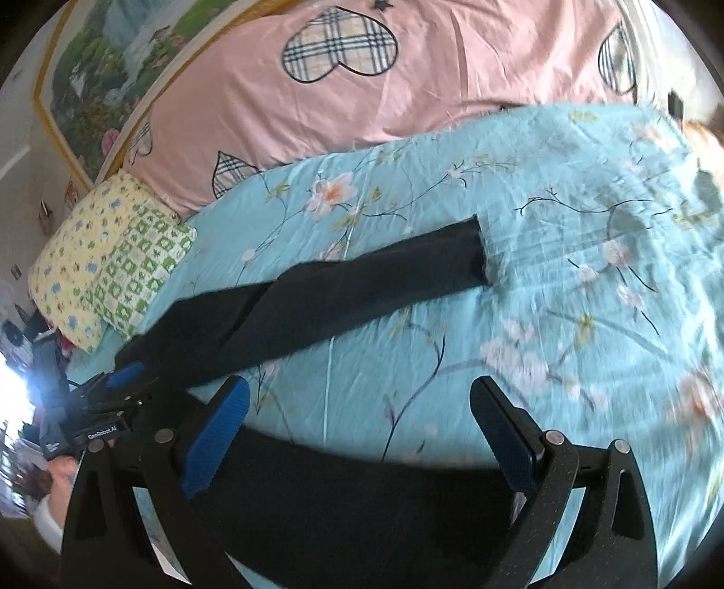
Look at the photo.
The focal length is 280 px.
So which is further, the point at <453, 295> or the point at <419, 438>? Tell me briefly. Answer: It would be the point at <453, 295>.
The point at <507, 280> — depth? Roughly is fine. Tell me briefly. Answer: Its depth is about 20 cm.
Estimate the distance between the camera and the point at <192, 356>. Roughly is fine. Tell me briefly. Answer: 32 cm, roughly.
